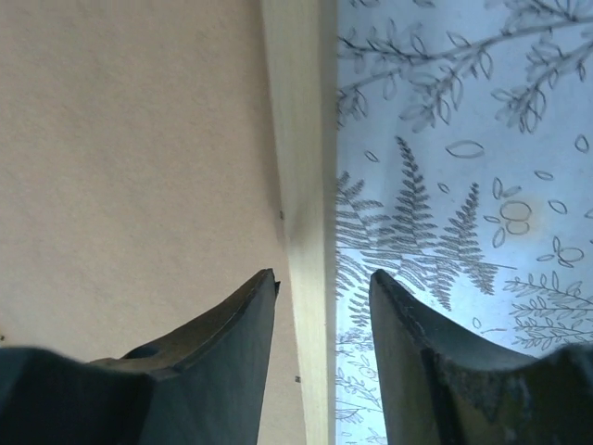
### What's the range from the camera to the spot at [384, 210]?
Around 14.3cm.

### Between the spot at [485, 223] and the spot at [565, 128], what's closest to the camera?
The spot at [565, 128] is closer.

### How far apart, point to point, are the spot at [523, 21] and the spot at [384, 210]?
Close to 7.1cm.

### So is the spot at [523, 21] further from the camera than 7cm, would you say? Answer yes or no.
Yes

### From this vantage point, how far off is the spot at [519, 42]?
I'd estimate 9.6cm.

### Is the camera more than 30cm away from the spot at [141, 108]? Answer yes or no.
No

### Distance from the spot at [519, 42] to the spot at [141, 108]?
I'd say 12.4cm.

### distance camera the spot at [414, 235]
Somewhere near 14.4cm.

